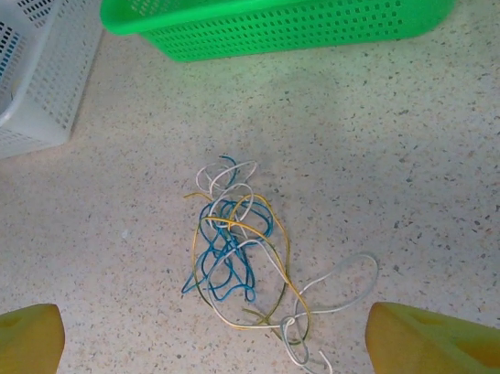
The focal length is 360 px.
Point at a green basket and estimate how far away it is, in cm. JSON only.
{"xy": [280, 13], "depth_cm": 30.5}
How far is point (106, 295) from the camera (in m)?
0.35
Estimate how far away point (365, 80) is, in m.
0.32
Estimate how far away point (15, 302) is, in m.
0.41
